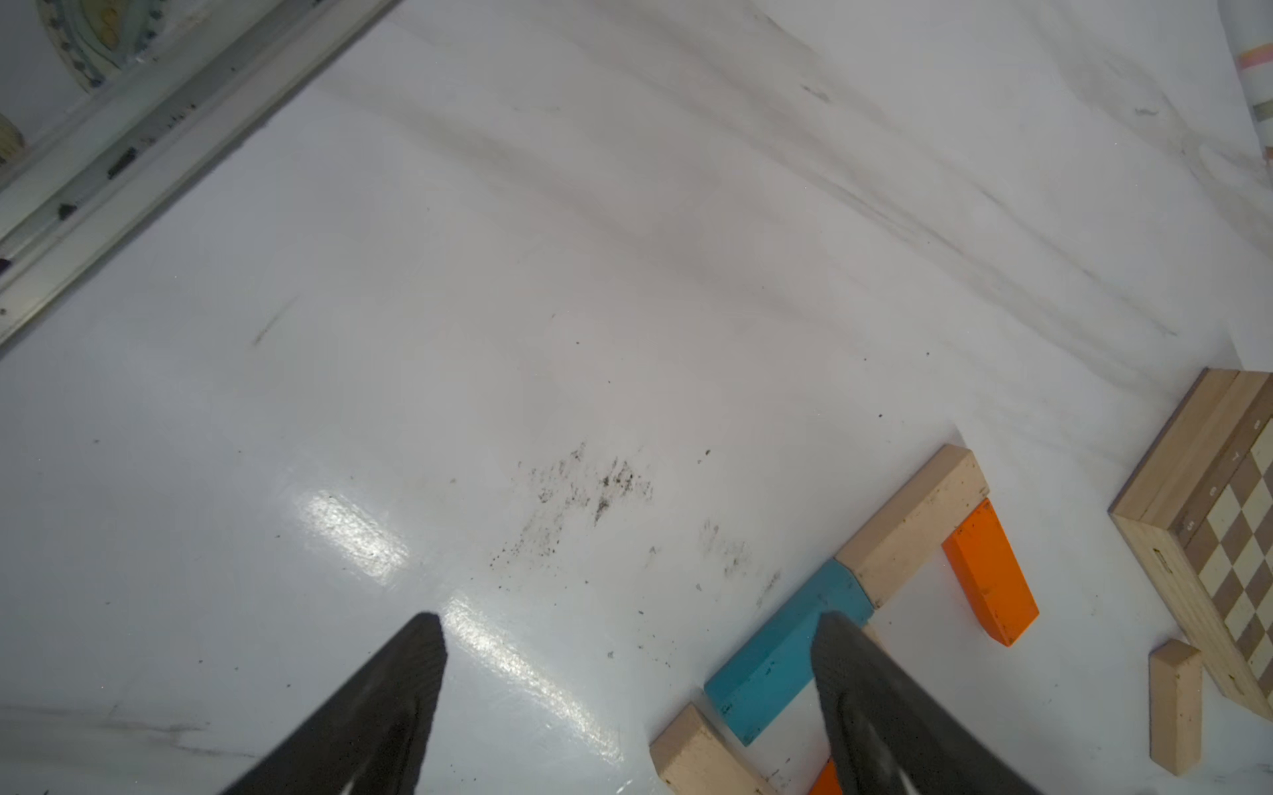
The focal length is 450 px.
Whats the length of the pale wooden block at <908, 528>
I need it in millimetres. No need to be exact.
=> 87
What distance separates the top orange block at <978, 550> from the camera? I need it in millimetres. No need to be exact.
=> 242
